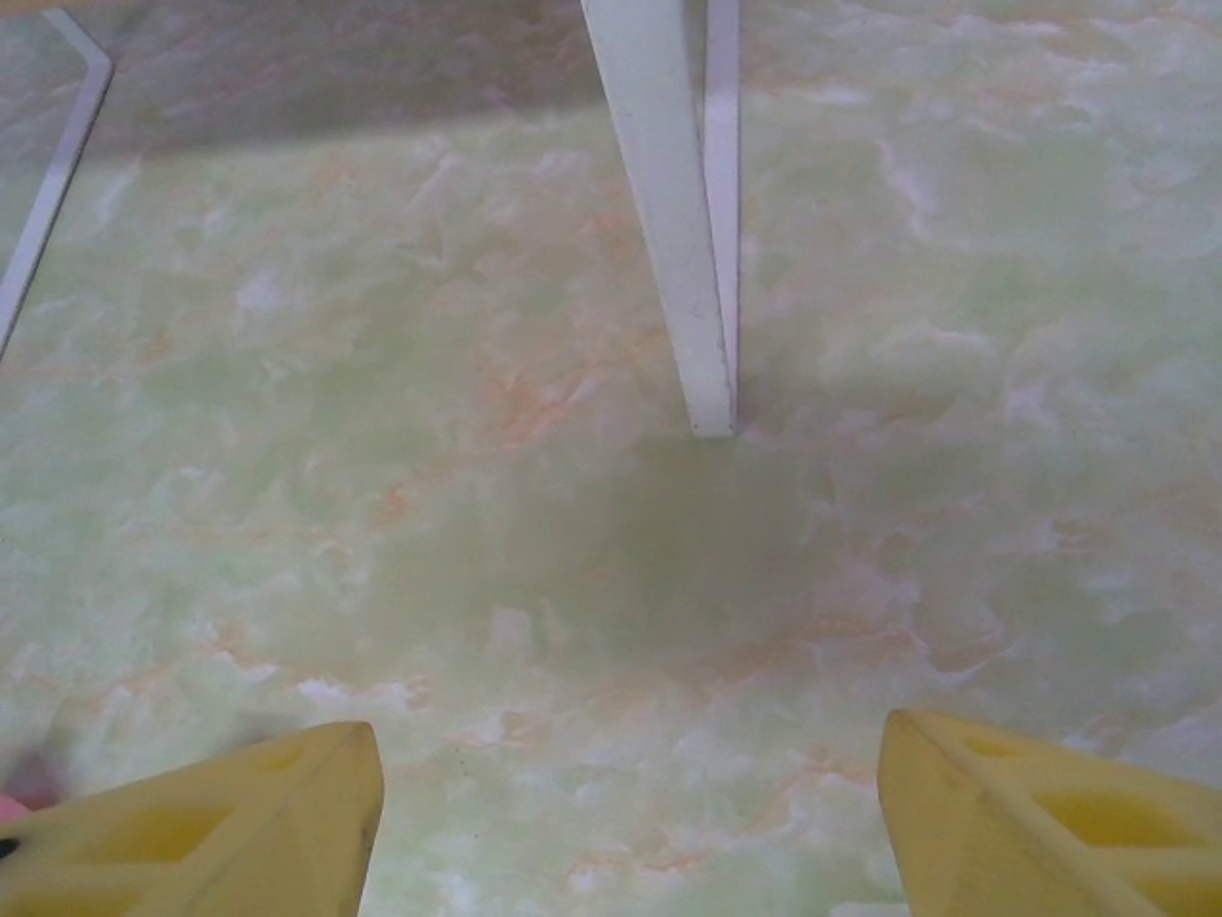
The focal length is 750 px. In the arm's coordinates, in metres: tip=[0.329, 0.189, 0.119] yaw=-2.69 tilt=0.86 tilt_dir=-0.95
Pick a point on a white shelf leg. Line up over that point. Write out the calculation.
White shelf leg: at (35, 230)
Going straight down, the gripper lands at: (713, 766)
Gap right in the image ≈ -0.266 m
Gap up in the image ≈ 0.211 m
Image right, in the arm's axes = (cos(yaw), sin(yaw)) = (cos(-2.69), sin(-2.69)) = (-0.900, -0.436)
Image up, in the arm's axes = (-sin(yaw), cos(yaw)) = (0.436, -0.900)
Move = gap right × image right + gap up × image up = -0.266 × (-0.900, -0.436) + 0.211 × (0.436, -0.900) = (0.331, -0.074) m
Target = tip + move = (0.329, 0.189) + (0.331, -0.074) = (0.660, 0.115) m
Length of the move = √(0.331² + (-0.074)²) = 0.339 m
Lined up before the move (within 0.02 m)? 0.339 ≥ 0.02, so no
